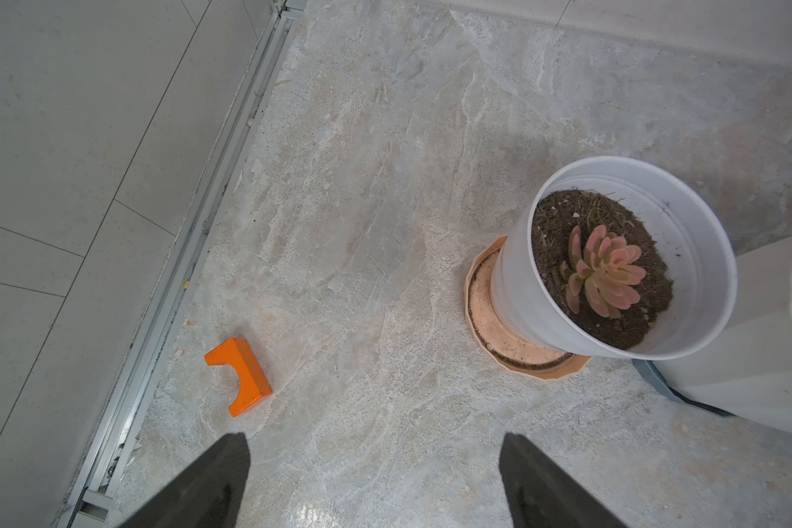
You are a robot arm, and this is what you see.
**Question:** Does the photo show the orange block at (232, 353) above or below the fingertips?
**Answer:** above

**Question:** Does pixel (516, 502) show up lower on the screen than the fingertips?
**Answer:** yes

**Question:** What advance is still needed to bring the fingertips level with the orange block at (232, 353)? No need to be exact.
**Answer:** 15 cm

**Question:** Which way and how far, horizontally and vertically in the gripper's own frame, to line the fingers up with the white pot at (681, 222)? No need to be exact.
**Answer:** 22 cm to the right and 3 cm up

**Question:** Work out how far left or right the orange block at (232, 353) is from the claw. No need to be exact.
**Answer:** 13 cm to the left

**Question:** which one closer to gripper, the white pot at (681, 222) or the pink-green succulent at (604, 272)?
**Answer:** the pink-green succulent

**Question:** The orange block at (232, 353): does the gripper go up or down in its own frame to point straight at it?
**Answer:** down

